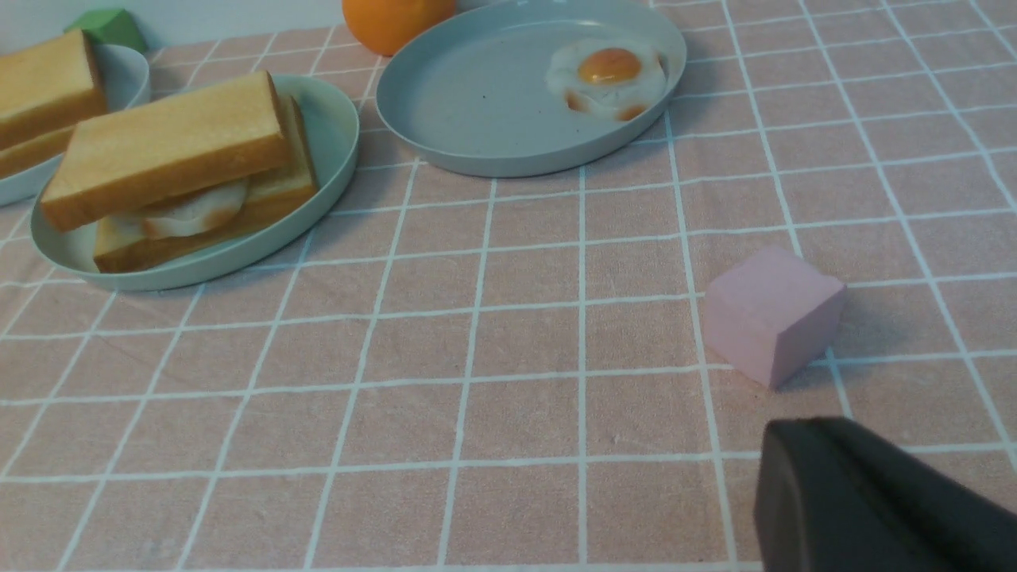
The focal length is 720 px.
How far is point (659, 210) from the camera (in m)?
0.353
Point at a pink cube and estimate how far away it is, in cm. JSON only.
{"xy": [771, 314], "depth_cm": 25.2}
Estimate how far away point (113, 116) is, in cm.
42.5
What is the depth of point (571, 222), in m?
0.356
